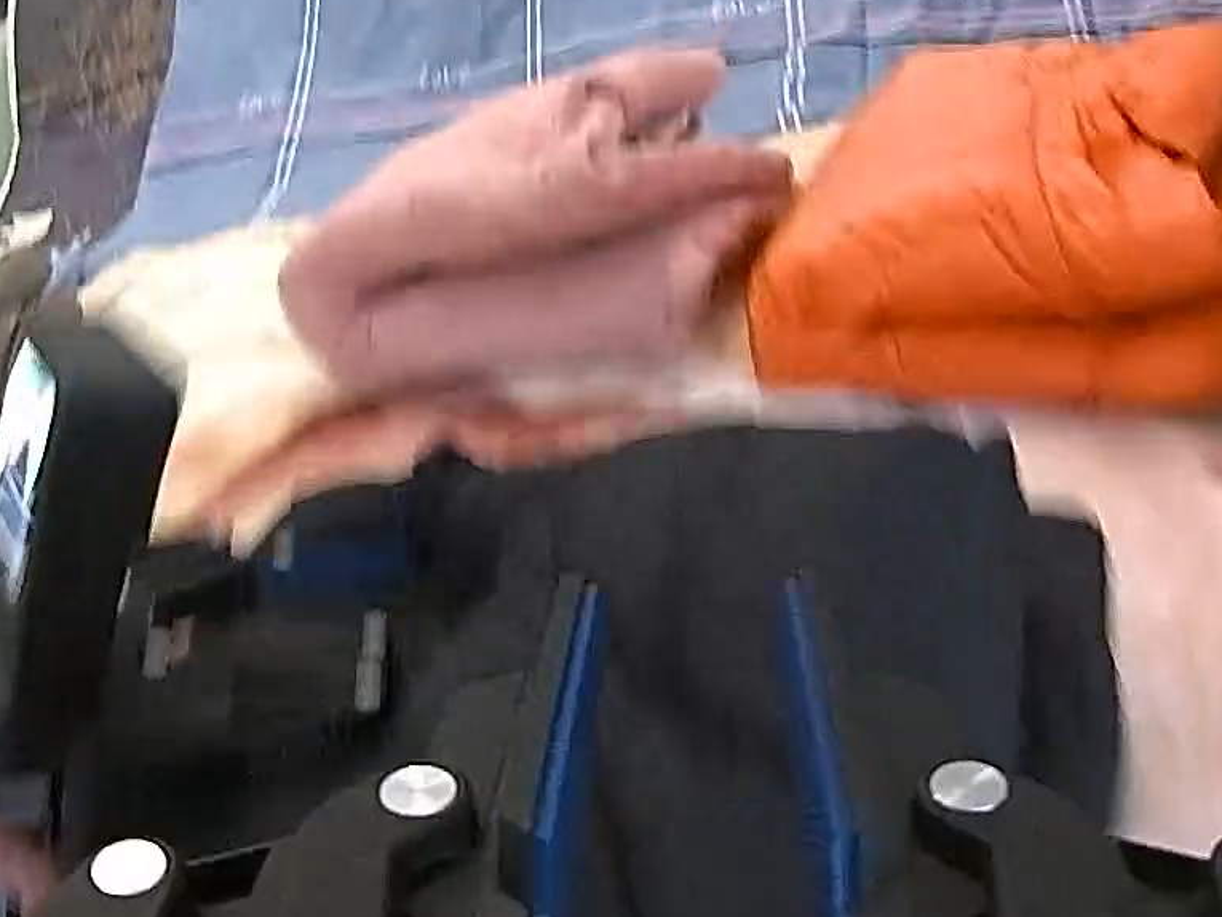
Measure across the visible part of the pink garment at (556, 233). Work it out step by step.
Real span ≈ 29.4 cm
Opposite edges: (292, 322), (785, 158)
Span in pixels = √((785 − 292)² + (322 − 158)²) = 520 px
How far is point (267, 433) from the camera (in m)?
0.49
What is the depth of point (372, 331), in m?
0.49
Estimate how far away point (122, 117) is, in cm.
125.0
